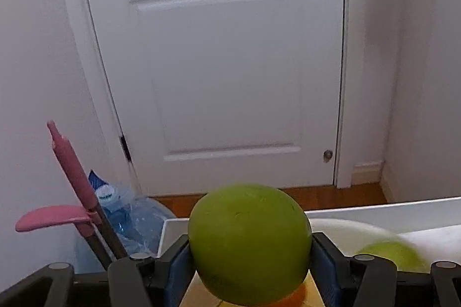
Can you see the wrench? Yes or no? no
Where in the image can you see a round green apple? (x=249, y=243)
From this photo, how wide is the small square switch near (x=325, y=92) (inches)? There isn't a small square switch in this view.
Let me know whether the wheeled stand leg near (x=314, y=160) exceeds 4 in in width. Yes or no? I don't see the wheeled stand leg anywhere in the frame.
